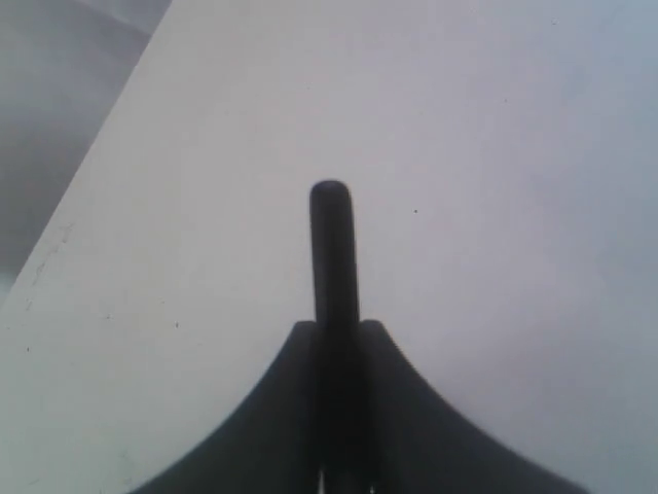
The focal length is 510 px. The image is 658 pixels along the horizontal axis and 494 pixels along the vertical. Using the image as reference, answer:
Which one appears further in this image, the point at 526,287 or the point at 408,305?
the point at 408,305

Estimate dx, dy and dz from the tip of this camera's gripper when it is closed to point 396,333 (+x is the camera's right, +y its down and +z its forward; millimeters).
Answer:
(26, 10, 85)

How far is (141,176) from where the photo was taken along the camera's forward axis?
347mm

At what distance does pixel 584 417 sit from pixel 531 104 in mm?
109

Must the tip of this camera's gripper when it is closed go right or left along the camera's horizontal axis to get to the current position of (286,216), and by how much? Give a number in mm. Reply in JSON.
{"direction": "left", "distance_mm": 22}

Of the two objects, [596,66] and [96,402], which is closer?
[596,66]

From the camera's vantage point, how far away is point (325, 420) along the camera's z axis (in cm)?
10.3

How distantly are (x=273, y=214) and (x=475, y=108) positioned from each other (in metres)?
0.113

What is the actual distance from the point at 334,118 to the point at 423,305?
102 mm

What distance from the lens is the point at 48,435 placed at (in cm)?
35.8

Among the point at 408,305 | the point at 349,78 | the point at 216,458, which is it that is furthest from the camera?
the point at 349,78

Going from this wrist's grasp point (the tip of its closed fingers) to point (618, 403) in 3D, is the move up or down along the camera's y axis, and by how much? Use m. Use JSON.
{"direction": "down", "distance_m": 0.020}

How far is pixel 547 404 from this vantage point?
16.7cm

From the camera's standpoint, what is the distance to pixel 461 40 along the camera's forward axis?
0.212 meters

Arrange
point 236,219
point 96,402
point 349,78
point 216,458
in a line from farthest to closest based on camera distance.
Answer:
point 96,402 → point 236,219 → point 349,78 → point 216,458

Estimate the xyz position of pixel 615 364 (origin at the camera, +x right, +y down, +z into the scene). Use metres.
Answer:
(0.088, 0.043, 0.157)

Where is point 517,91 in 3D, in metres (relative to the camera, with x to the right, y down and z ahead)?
(0.072, -0.051, 0.193)

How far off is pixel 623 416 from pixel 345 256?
109mm

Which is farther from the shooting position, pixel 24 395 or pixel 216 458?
pixel 24 395

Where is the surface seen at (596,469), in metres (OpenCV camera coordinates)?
(0.082, 0.074, 0.155)

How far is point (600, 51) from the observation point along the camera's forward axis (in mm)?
177

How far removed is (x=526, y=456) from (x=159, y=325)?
0.215 meters

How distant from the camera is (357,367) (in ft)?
0.336

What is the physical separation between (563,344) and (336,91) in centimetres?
15.3

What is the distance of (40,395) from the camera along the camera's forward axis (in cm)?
37.6

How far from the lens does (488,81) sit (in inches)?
7.90

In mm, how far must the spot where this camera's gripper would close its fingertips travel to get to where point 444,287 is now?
88
